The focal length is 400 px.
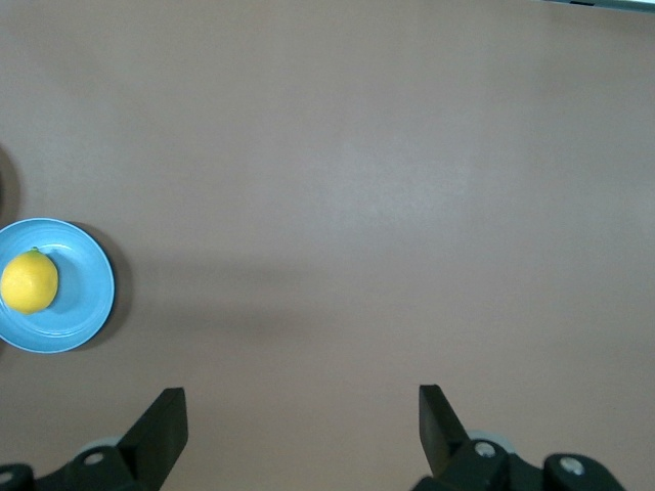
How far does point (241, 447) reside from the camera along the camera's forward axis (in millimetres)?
627

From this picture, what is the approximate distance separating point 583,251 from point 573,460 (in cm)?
62.4

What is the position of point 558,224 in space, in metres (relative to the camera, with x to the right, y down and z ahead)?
(0.356, -0.035, 0.614)

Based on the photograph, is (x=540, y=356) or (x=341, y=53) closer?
(x=341, y=53)

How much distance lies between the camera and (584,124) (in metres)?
0.604

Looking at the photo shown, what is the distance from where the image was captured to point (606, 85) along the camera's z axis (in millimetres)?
601

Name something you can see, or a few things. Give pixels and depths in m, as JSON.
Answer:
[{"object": "lemon", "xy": [30, 281], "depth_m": 0.535}, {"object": "blue plate", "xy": [88, 297], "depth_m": 0.595}]

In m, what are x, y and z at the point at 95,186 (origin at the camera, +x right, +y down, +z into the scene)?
(-0.354, -0.091, 0.594)

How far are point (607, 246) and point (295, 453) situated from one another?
0.594 m

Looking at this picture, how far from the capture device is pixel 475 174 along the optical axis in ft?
1.987

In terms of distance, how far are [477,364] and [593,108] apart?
0.435 m

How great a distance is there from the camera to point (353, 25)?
0.586 metres

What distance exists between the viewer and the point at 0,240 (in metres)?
0.574

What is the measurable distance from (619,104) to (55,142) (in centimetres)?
85.9

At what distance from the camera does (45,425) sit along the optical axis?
61.8cm

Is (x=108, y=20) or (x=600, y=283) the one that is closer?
(x=108, y=20)

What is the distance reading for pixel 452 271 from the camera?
0.615m
